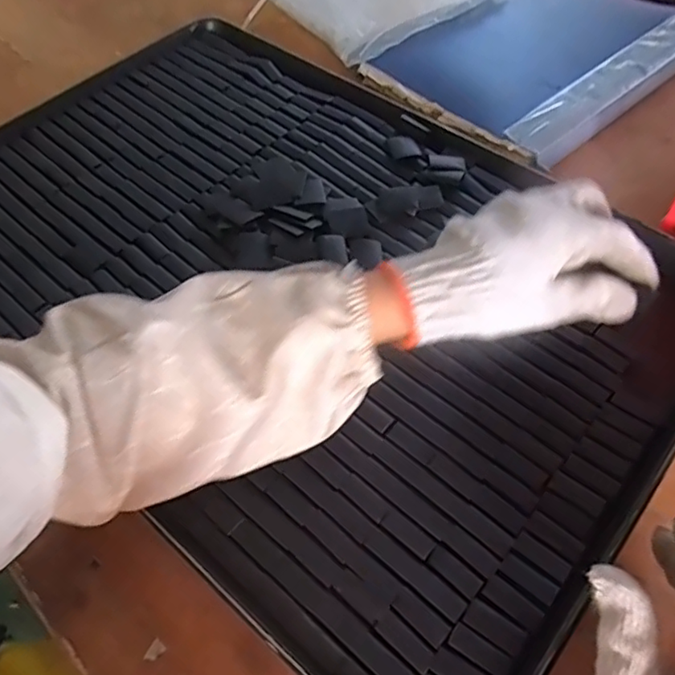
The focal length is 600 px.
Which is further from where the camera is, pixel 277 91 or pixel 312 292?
pixel 277 91

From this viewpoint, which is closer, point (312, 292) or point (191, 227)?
point (312, 292)

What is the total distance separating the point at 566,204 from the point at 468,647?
0.25 metres

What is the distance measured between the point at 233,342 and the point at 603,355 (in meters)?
0.25

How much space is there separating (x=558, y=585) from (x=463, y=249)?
0.19 m

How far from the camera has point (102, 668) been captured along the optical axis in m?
0.34

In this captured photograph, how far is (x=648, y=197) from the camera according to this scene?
1.705ft

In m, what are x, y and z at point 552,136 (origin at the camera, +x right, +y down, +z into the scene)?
(0.191, -0.179, 0.532)

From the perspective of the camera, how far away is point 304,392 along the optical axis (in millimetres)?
322

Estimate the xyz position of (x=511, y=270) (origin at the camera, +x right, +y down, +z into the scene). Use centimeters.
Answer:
(9.3, -3.6, 32.1)

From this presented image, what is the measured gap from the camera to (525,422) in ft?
1.25

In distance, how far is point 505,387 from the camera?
0.40 m

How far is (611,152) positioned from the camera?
0.55 metres

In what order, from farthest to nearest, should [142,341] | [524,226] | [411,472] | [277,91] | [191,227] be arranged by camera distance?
[277,91]
[191,227]
[411,472]
[524,226]
[142,341]

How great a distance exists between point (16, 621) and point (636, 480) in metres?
0.46

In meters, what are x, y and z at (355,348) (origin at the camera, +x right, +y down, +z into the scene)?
(0.010, 0.006, 0.324)

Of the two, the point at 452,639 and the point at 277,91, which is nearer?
the point at 452,639

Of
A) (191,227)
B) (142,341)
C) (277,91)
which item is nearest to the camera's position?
(142,341)

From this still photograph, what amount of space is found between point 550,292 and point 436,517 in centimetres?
14.4

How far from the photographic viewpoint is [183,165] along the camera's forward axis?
1.726 feet

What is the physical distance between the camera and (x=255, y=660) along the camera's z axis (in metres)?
0.32

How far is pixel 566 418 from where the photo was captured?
382mm

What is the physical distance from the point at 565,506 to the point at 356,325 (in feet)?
0.54
